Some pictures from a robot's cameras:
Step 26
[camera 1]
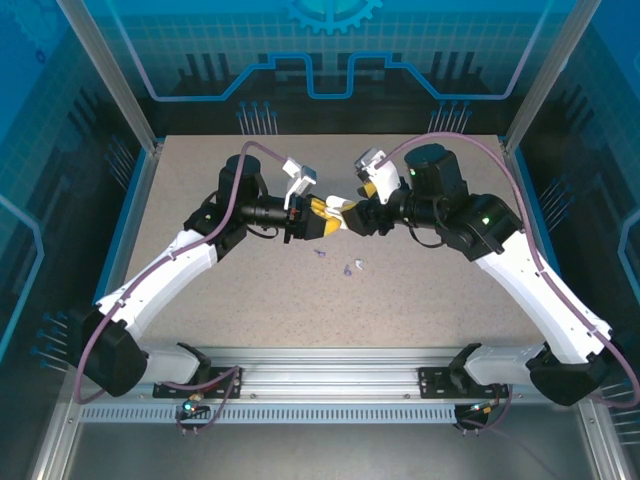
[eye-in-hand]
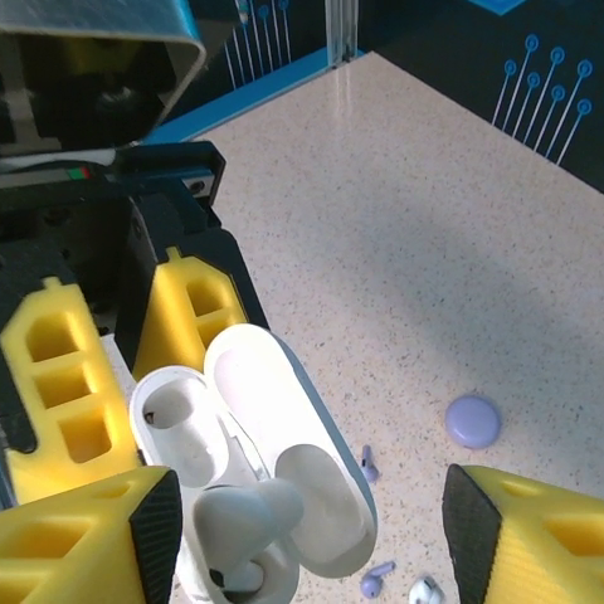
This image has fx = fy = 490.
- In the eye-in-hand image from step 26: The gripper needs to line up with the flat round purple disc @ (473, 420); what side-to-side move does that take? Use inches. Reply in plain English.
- 5.9 inches to the right, roughly.
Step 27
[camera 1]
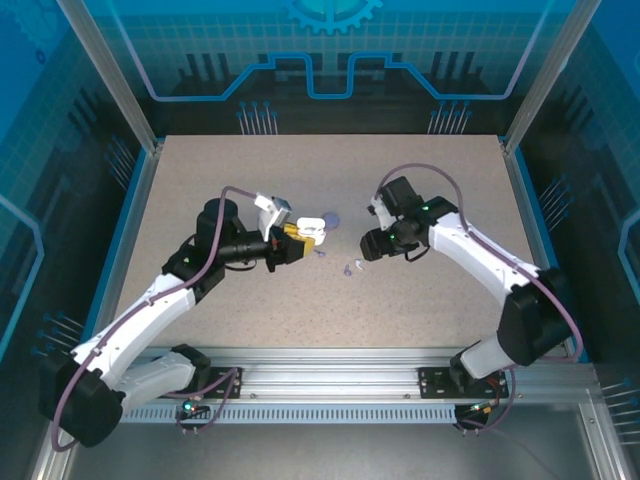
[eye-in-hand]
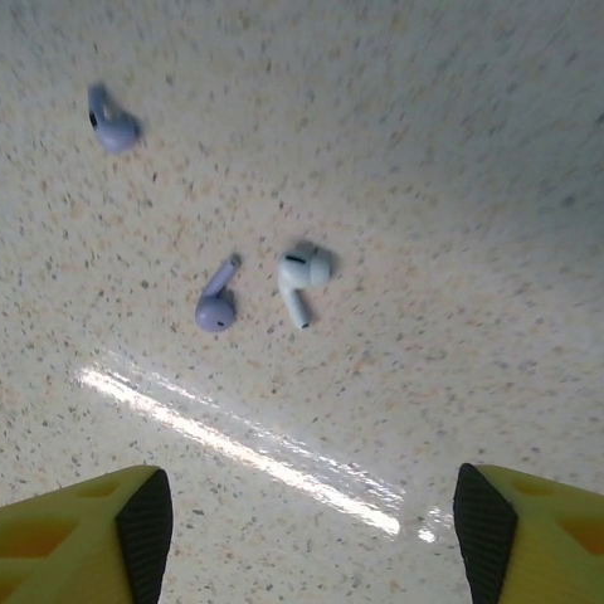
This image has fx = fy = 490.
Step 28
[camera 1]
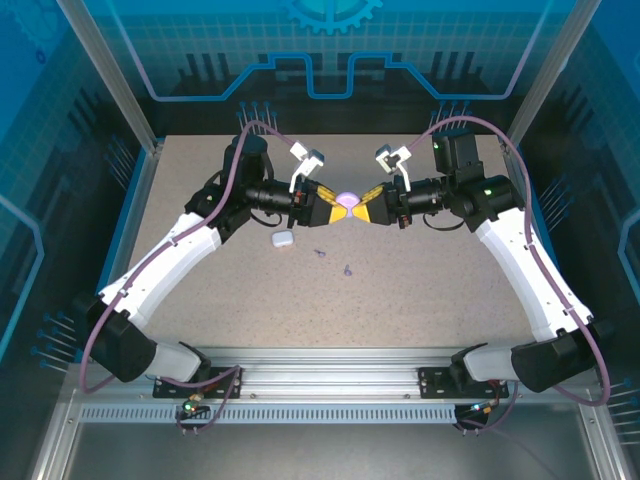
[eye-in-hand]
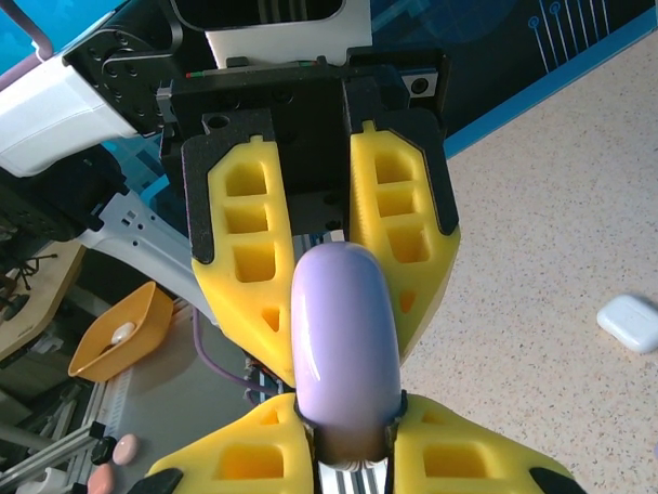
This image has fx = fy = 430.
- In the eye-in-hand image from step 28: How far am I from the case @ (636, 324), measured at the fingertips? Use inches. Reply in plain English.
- I estimate 16.0 inches.
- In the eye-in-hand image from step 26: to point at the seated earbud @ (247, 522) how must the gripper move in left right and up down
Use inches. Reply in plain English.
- I'd say 0.5 inches to the left and 0.3 inches down.
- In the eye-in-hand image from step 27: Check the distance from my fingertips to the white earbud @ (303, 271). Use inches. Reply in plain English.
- Around 4.6 inches to the white earbud @ (303, 271).
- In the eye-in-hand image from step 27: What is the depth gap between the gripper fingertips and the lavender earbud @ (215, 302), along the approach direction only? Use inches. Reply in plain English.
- The lavender earbud @ (215, 302) is 4.8 inches ahead.
